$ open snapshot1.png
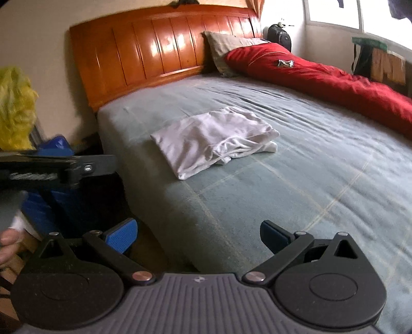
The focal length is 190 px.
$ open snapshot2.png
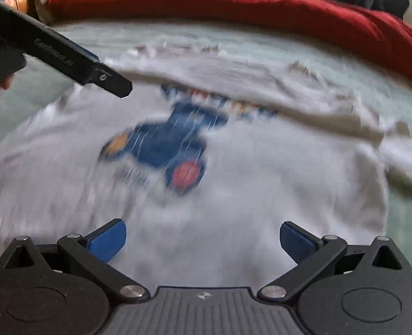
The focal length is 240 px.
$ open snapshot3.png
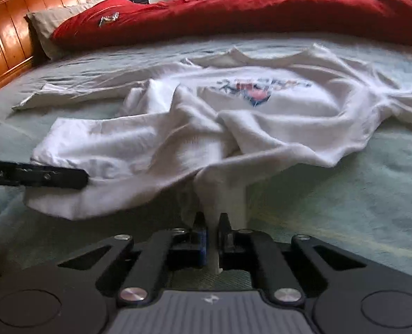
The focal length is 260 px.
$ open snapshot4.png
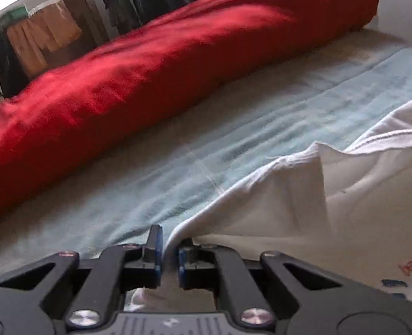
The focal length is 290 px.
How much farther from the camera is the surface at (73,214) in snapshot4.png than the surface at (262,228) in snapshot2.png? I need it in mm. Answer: 186
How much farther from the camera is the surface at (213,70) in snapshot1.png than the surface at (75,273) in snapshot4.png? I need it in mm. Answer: 1090
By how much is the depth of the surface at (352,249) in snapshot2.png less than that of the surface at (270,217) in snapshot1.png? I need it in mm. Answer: 172
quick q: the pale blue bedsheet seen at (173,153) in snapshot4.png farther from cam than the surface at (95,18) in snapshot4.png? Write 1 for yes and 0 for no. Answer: 0
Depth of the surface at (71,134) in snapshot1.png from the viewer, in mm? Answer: 977
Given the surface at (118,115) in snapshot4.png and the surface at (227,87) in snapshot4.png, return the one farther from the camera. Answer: surface at (227,87) in snapshot4.png
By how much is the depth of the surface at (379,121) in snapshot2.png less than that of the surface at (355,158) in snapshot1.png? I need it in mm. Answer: 53
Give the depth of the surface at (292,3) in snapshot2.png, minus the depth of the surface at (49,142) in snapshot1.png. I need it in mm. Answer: -93
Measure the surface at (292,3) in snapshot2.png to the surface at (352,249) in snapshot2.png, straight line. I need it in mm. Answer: 684
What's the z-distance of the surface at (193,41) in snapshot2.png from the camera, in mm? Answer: 465
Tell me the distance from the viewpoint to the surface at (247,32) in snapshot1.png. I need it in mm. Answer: 1192
